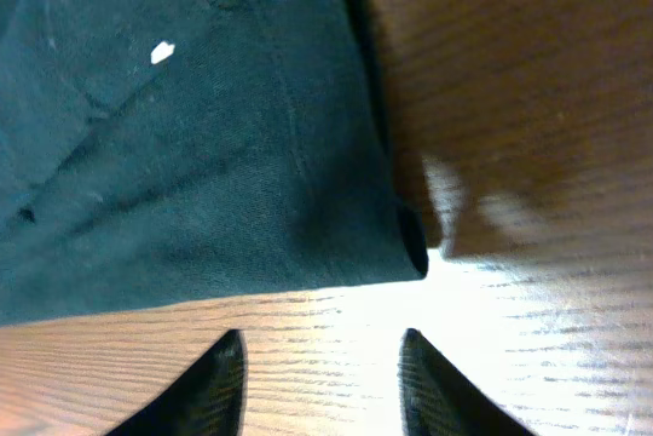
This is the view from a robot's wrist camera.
- Identify whether the white fleck at <162, 52> is left or right of the gripper in the image.
- Left.
- Tell me whether the fabric at <168, 182> is left or right of the end effector.
- Left.
- fingertips to the fabric at <168, 182>, forward component along the approach axis only in mm? A rough figure will do.
- 54 millimeters.
